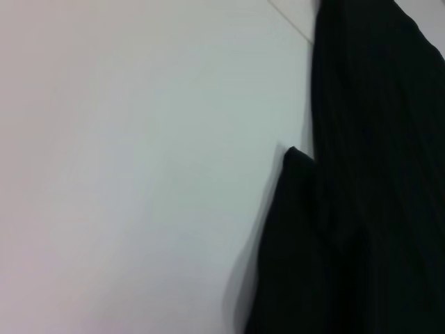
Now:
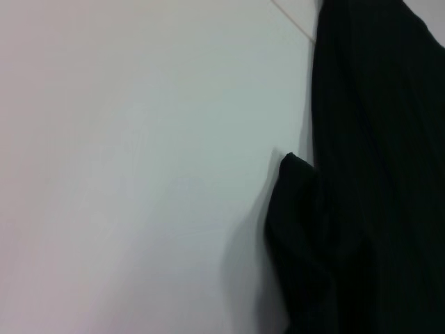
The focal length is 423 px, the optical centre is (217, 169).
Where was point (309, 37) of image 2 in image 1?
[308, 40]
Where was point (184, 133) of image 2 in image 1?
[199, 129]
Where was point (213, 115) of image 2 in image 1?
[224, 112]
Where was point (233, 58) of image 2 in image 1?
[240, 61]
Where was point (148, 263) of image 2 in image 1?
[173, 242]
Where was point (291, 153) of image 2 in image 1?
[293, 147]
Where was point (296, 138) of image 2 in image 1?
[297, 133]
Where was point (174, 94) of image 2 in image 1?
[190, 94]
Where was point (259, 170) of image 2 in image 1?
[265, 162]
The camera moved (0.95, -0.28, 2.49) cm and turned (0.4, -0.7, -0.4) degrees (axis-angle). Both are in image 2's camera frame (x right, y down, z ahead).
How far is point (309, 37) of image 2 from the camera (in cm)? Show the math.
Same point in image 1: (308, 40)
Lens distortion: small
Corrected for the turn = (308, 40) rotated by (-0.4, 0.7, 0.4) degrees = (314, 44)
Shift in y = 44 - 37 = 7 px, too small to triangulate
Estimated depth ≈ 35.9 cm
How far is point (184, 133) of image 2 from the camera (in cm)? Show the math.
Same point in image 1: (199, 129)
Lens distortion: small
Corrected for the turn = (199, 129) rotated by (-0.4, 0.7, 0.4) degrees = (204, 132)
Shift in x = 204 - 184 = 20 px
Pixels from centre = 204 - 217 = -13 px
Depth = (focal length · move right - pixels from centre · move ahead) / shift = (423 · 0.95 - (-13) · 2.49) / 20 = (401.85 - (-32.37)) / 20 = 434.22 / 20 = 21.7 cm
